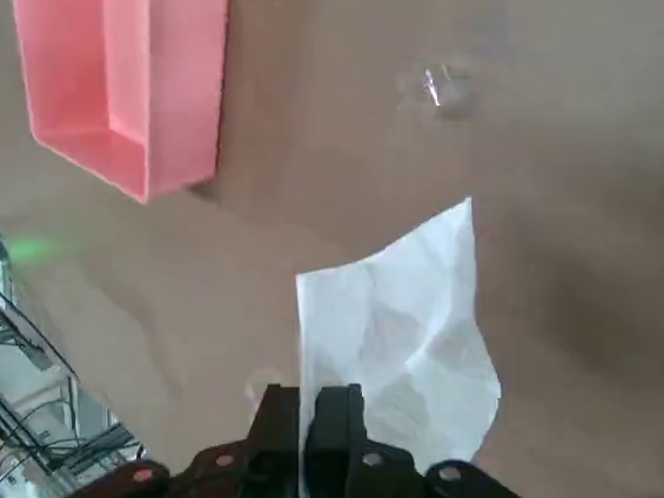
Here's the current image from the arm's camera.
The spot at column 121, row 91 is at a depth of 63 cm.
The spot at column 69, row 401 lies at roughly 297 cm from the camera.
The spot at column 32, row 430 is more remote from the camera than the spot at column 441, row 76 by 116 cm.
The spot at column 547, row 116 sits 34 cm from the camera.
Looking at the spot at column 451, row 91 and the spot at column 300, row 56, the camera sits closer to the spot at column 451, row 91.
The segment joining the spot at column 441, row 76 and the spot at column 121, row 91 has a length of 46 cm.
A straight line from the spot at column 300, row 56 to the spot at column 32, row 430 would be 168 cm long.
